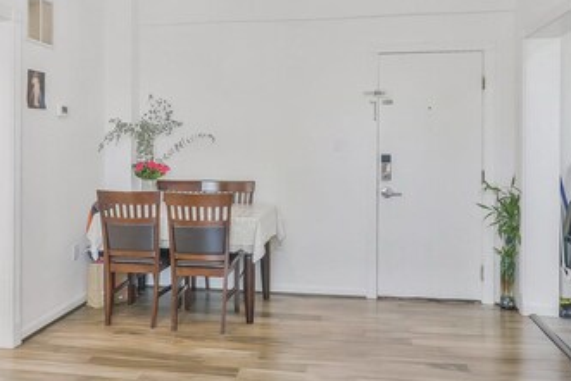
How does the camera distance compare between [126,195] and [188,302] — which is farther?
[188,302]

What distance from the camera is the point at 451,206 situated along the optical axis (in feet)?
14.7

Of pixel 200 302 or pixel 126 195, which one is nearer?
pixel 126 195

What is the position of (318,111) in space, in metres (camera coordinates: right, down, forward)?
(0.27, -0.68, 4.55)

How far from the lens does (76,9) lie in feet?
13.2

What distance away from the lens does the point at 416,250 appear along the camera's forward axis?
454cm

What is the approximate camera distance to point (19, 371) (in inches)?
117

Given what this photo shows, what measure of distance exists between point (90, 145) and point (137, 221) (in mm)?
999

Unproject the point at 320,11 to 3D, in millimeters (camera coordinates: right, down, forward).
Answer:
(284, -1516, 4456)

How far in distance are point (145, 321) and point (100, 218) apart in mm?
818

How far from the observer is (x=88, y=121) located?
4.22m

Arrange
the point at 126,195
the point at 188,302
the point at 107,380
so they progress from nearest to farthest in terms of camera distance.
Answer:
the point at 107,380 → the point at 126,195 → the point at 188,302

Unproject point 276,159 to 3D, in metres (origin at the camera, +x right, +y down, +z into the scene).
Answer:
(-0.08, -0.28, 4.61)

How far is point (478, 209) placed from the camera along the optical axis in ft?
14.6

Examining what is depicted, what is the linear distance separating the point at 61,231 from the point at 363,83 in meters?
2.66

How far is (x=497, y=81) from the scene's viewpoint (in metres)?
4.36

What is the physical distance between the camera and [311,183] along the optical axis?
459cm

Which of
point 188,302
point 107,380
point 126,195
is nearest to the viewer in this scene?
point 107,380

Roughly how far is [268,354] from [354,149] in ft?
6.36

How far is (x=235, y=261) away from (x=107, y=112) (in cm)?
174

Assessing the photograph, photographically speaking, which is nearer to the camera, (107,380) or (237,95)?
(107,380)

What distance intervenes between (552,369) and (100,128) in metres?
3.63

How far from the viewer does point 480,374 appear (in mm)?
3071
